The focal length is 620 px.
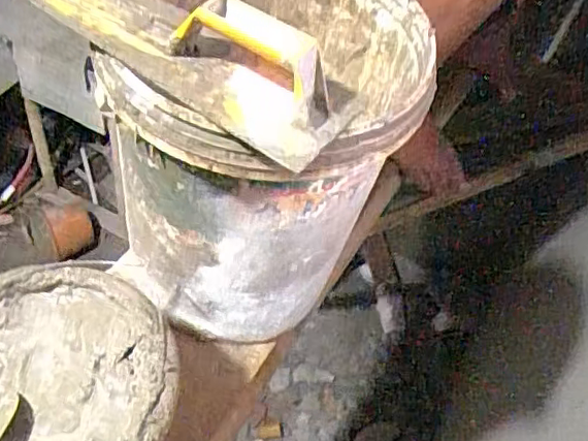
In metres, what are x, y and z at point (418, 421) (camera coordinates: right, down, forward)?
(0.416, 0.679, 2.090)

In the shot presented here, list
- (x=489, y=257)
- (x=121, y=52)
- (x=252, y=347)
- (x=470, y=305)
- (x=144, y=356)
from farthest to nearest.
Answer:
(x=470, y=305) > (x=489, y=257) > (x=252, y=347) > (x=144, y=356) > (x=121, y=52)

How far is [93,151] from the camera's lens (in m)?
2.34

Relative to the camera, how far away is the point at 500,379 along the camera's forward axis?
6.836 feet

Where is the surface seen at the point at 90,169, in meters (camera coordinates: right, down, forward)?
(-0.807, -0.202, 2.386)

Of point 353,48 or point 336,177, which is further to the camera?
point 353,48

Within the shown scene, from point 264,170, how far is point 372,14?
0.27 metres

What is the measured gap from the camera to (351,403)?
214.8 centimetres

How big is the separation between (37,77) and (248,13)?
5.908 feet

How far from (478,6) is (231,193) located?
0.46m

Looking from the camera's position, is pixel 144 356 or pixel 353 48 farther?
pixel 353 48

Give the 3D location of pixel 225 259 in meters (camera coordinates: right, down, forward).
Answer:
(-0.069, 0.039, 0.614)

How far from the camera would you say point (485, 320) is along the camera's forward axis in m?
2.20

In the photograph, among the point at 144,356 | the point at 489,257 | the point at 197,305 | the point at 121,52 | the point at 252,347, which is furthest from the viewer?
the point at 489,257

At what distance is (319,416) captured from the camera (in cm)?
212.2

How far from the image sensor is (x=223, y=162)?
0.48 meters

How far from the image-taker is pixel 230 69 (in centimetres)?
50.4

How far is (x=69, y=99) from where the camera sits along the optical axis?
2069 millimetres

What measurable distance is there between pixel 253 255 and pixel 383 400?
5.573 feet

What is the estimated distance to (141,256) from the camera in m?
0.70

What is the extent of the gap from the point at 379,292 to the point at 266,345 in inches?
64.12

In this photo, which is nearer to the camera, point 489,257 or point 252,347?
point 252,347

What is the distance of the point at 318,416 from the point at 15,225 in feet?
4.57
